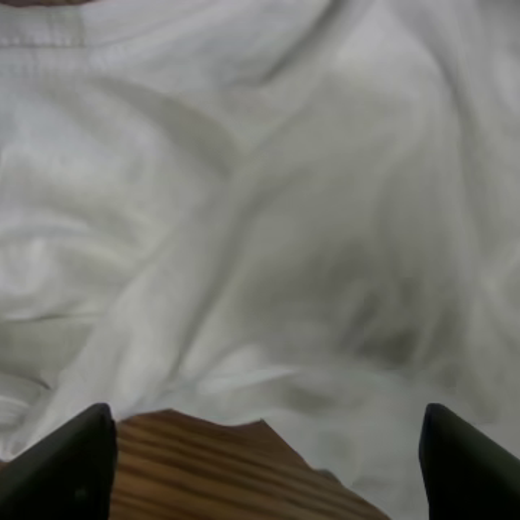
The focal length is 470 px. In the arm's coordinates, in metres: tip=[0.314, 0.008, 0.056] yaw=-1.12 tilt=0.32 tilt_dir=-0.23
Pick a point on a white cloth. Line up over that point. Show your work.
White cloth: at (308, 215)
Spot straight below the gripper: (230, 323)
Error right in the picture ≈ 0.026 m
Error up in the picture ≈ 0.036 m
Picture right, in the arm's axes = (cos(yaw), sin(yaw)) = (cos(-1.12), sin(-1.12)) = (0.436, -0.900)
Picture up, in the arm's axes = (-sin(yaw), cos(yaw)) = (0.900, 0.436)
Move = error right × picture right + error up × picture up = 0.026 × (0.436, -0.900) + 0.036 × (0.900, 0.436) = (0.044, -0.008) m
Goal = tip + move = (0.314, 0.008) + (0.044, -0.008) = (0.358, 0.000) m
Length of the move = √(0.044² + (-0.008)²) = 0.045 m
Lined up already (within 0.02 m)? 0.045 ≥ 0.02, so no
